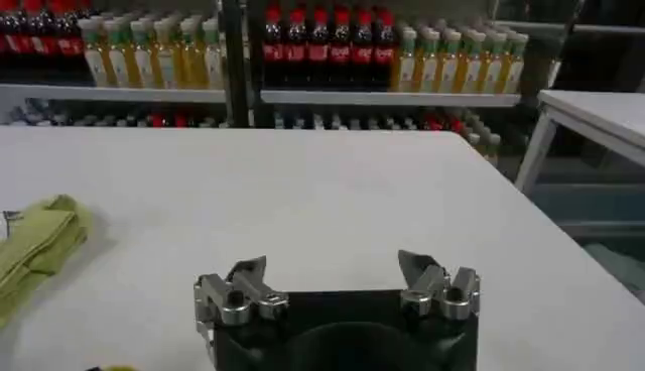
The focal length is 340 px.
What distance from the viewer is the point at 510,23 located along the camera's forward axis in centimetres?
120.9

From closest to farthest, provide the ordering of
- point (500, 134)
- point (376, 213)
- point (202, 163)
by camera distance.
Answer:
point (376, 213), point (202, 163), point (500, 134)

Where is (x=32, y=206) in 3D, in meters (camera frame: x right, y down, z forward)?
(-0.316, 0.015, 0.355)

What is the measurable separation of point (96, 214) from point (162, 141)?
217 millimetres

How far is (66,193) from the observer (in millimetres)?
425

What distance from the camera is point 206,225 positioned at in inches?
15.03

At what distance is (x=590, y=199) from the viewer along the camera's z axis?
6.206 ft

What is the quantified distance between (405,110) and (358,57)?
14.37 inches

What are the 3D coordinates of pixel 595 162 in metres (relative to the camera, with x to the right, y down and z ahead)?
(1.723, -0.188, 2.118)

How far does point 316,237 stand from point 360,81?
2.844 ft

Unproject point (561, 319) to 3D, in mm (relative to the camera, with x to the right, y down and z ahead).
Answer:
(207, 111, 290)

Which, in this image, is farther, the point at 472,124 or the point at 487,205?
the point at 472,124

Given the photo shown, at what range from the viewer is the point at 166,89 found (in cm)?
107.0

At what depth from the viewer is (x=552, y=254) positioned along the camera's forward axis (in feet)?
1.196

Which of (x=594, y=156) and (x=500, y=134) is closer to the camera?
(x=500, y=134)

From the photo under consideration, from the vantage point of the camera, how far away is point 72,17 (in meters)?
0.992

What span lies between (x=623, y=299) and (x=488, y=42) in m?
0.991

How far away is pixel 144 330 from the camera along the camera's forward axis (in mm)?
263

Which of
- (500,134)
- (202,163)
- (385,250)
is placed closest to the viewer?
(385,250)

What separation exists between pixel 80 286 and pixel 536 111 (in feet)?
4.064

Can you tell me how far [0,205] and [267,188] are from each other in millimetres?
316

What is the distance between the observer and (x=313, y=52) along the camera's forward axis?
106.1 cm
